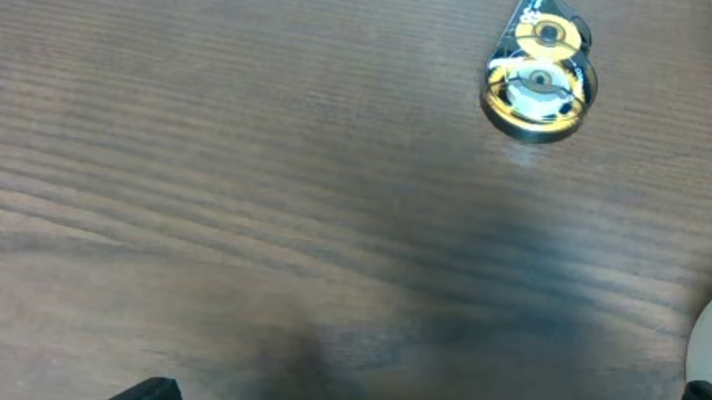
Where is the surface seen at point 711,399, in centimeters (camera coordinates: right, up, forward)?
(5.7, -3.2, 7.7)

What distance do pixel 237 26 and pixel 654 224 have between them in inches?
7.80

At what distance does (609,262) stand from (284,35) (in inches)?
6.69

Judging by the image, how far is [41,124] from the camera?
23.2 centimetres

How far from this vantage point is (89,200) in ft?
0.697

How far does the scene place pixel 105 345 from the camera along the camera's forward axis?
184 mm

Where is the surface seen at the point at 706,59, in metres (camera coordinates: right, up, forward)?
(0.161, 0.065, 0.226)

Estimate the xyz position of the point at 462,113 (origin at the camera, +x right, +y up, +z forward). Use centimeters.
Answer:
(4.5, 3.6, 22.0)

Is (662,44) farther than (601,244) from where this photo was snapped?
Yes

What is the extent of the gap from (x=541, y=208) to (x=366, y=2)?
13.1 cm

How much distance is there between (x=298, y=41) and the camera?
0.807ft

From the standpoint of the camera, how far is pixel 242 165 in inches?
8.46

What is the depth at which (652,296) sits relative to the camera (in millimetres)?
175

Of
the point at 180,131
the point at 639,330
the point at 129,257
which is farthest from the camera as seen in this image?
the point at 180,131

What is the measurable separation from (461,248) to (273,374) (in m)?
0.077

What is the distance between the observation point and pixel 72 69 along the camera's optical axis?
0.246 metres

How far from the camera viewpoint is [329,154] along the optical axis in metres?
0.215

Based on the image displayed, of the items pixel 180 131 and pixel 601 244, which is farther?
pixel 180 131

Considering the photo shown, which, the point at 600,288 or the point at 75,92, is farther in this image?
the point at 75,92

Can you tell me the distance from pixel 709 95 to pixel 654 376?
131 millimetres

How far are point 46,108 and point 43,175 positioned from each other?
0.033m

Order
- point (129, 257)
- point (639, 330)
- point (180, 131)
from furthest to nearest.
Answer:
point (180, 131) → point (129, 257) → point (639, 330)

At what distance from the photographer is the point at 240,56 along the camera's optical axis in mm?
243
